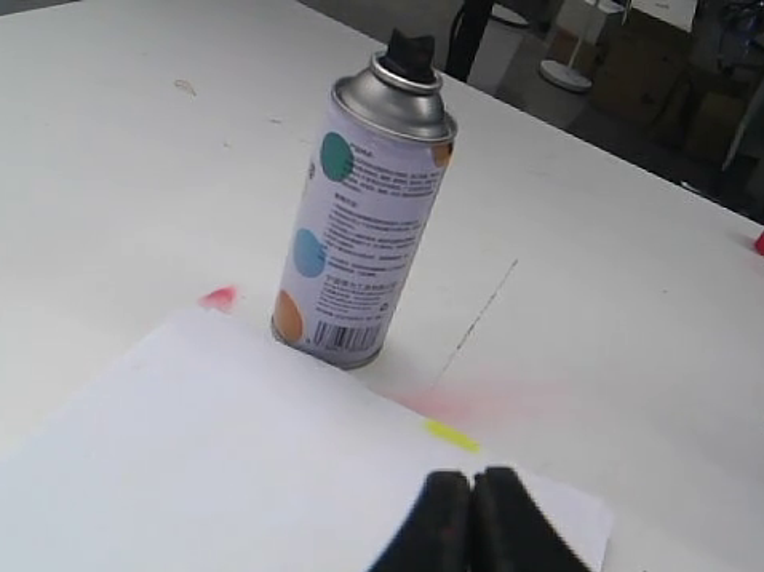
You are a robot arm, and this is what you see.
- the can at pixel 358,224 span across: 2.3 inches
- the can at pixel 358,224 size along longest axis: 6.3 inches
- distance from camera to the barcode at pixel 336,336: 15.3 inches
